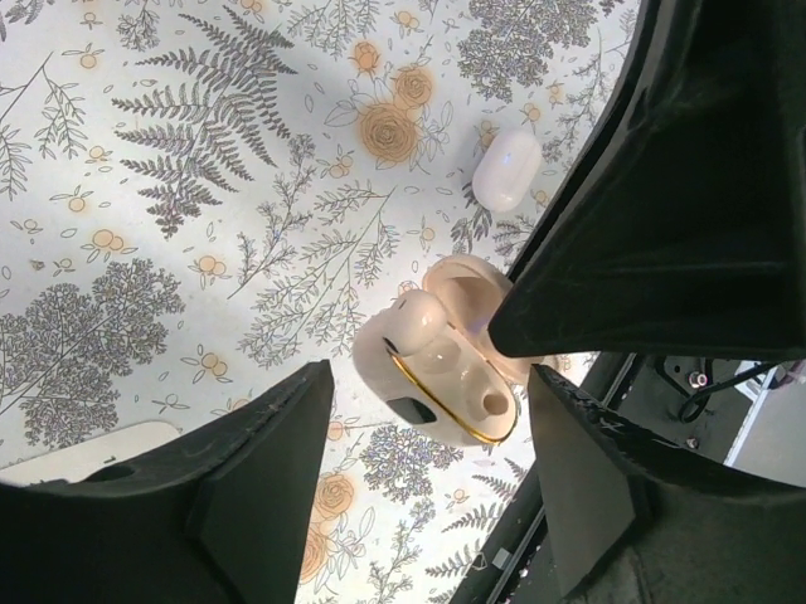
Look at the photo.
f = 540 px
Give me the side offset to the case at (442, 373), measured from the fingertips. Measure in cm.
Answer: Right: 0.4 cm.
